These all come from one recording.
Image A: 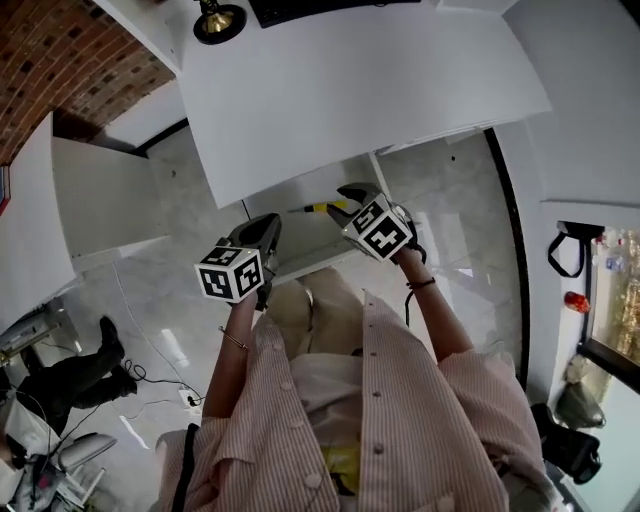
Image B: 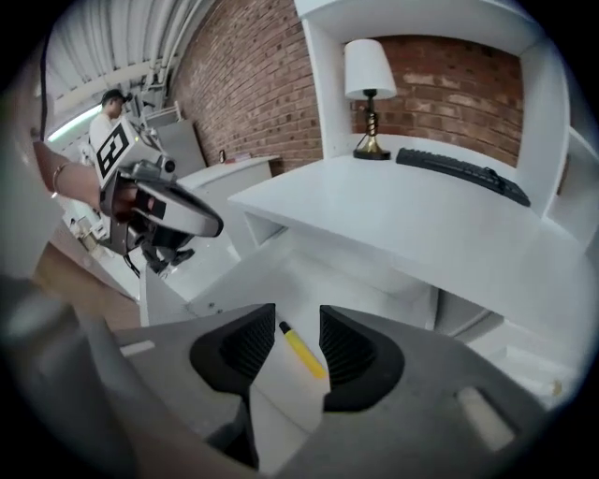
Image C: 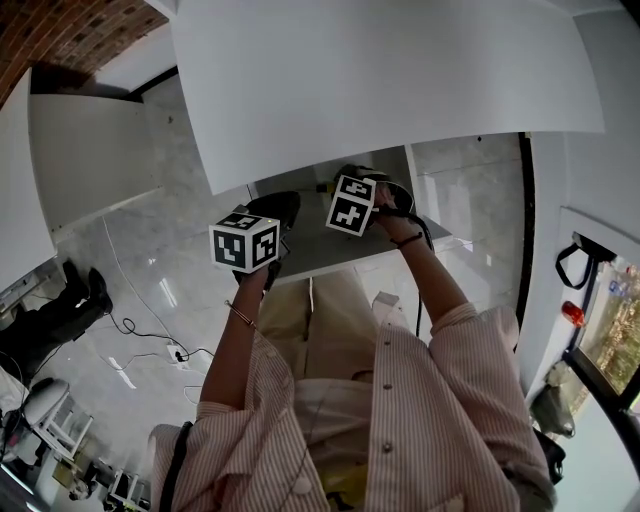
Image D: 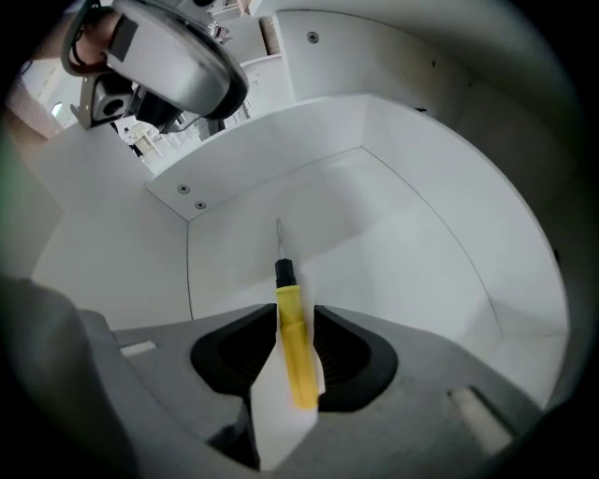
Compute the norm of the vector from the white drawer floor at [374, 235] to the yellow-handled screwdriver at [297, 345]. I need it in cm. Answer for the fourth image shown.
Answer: Approximately 12.2 cm
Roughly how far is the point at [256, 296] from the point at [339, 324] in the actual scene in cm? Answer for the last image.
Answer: Approximately 8.3 cm
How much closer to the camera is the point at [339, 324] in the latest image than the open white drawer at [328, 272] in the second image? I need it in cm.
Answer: 25.8 cm
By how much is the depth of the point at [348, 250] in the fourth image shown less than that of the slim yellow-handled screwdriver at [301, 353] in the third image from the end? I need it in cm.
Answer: 7.3 cm
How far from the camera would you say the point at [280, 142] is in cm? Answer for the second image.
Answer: Approximately 85.9 cm
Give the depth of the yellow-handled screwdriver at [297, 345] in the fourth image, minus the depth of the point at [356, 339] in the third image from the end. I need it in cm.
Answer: 3.3 cm
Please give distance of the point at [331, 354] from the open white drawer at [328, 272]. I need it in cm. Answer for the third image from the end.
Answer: Approximately 25.0 cm
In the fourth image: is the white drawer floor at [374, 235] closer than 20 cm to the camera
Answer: Yes
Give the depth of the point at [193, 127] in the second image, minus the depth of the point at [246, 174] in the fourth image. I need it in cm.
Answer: 141.7 cm
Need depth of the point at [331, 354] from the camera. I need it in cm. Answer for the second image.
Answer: Approximately 8.3 cm
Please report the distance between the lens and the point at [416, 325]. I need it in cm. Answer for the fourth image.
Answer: Approximately 8.9 cm
